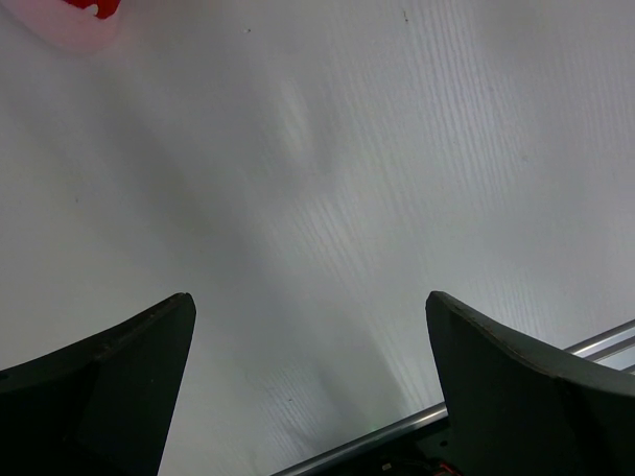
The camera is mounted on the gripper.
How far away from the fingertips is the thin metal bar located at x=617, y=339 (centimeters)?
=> 31.1 centimeters
